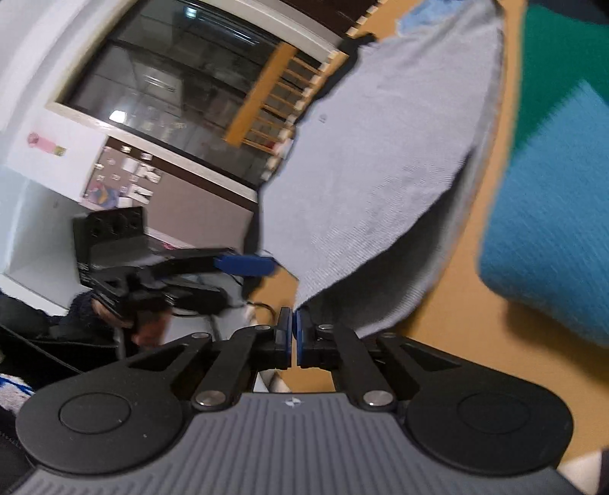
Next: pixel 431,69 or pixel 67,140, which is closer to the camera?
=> pixel 431,69
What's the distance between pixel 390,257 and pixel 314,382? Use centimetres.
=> 11.9
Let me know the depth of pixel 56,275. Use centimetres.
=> 203.8
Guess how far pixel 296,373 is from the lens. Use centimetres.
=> 24.8
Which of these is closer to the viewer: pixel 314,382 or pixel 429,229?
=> pixel 429,229
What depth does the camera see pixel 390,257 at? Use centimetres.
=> 19.5
